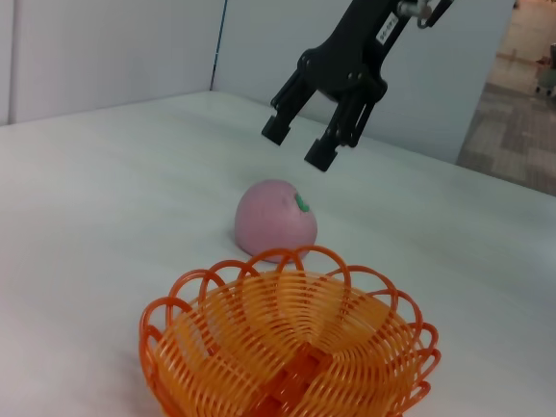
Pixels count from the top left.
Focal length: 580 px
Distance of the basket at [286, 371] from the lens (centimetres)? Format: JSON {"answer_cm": 29.7}
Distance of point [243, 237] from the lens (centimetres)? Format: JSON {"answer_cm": 41.5}
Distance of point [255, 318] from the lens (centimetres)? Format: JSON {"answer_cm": 31.6}
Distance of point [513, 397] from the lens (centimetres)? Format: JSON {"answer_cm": 33.1}
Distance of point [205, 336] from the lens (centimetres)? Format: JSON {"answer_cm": 28.5}
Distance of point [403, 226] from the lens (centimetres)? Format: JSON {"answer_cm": 53.8}
